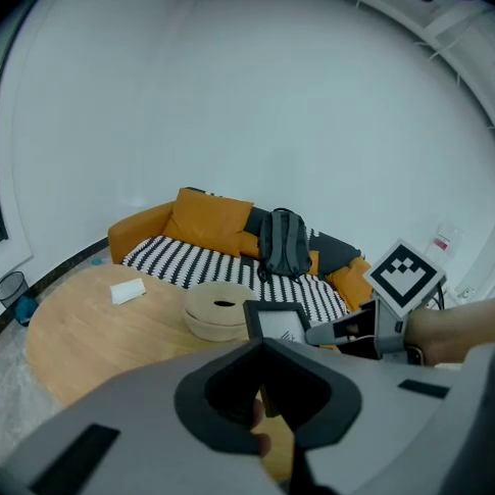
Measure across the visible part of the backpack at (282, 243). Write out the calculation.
Real span ≈ 33.6 cm
Endpoints: (259, 246), (307, 241)
Apparent span = √((307 − 259)² + (246 − 241)²) = 48 px
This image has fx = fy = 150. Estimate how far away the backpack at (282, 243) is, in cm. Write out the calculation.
Depth = focal length × real span ÷ apparent span = 150 × 33.6 ÷ 48 = 105.0 cm
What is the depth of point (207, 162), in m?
0.988
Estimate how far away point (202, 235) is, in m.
0.933
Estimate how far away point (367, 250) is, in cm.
119.8
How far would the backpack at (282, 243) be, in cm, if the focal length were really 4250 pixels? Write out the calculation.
Depth = focal length × real span ÷ apparent span = 4250 × 33.6 ÷ 48 = 2975.0 cm
